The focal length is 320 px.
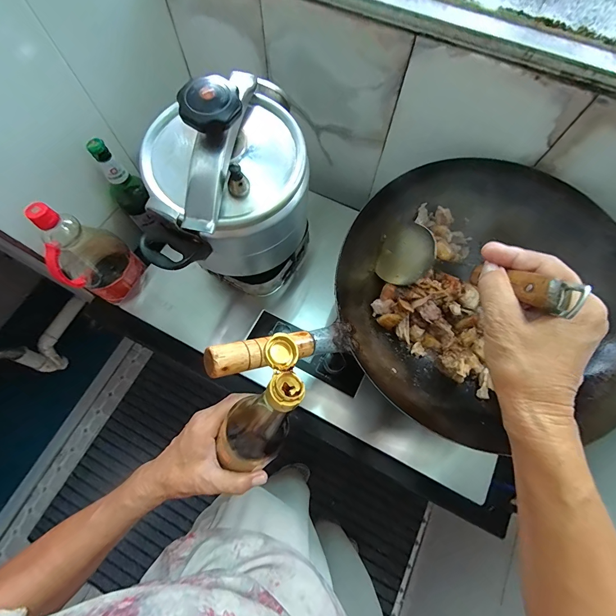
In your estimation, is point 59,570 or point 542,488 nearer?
point 542,488

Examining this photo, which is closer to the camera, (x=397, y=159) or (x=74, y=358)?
(x=397, y=159)

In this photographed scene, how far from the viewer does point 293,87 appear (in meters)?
0.601

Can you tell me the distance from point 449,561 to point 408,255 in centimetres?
109.5

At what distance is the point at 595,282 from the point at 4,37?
99.3 centimetres

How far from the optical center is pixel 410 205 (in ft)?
1.815

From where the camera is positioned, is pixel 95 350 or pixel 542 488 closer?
pixel 542 488

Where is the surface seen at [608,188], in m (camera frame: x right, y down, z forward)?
(0.449, -0.179, 0.482)

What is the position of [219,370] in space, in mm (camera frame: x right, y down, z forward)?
(-89, 62, 324)

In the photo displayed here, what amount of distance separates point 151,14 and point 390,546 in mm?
1633

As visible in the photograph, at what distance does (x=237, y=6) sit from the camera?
1.726ft

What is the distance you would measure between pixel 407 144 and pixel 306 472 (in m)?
1.081

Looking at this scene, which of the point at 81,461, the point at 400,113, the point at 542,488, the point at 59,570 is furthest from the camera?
the point at 81,461

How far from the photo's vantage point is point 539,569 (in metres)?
0.214

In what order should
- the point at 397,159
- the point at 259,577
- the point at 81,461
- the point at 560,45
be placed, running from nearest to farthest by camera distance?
the point at 259,577, the point at 560,45, the point at 397,159, the point at 81,461

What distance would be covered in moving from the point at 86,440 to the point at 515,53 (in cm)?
160.3

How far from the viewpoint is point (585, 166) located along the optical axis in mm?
481

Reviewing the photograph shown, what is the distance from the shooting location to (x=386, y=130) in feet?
1.977

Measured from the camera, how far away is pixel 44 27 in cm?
50.0

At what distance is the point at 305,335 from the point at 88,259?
0.525m

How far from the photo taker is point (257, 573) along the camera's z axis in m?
0.360

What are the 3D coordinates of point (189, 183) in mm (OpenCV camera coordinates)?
(-150, -158, 410)

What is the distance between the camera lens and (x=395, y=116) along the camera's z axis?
0.569 m
